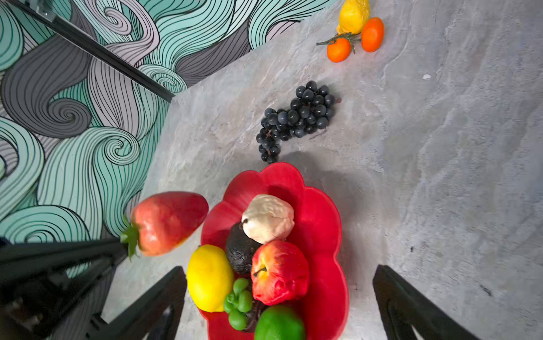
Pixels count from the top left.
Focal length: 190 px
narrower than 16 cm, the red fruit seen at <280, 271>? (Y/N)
Y

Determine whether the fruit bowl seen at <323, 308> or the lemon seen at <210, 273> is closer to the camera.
the fruit bowl

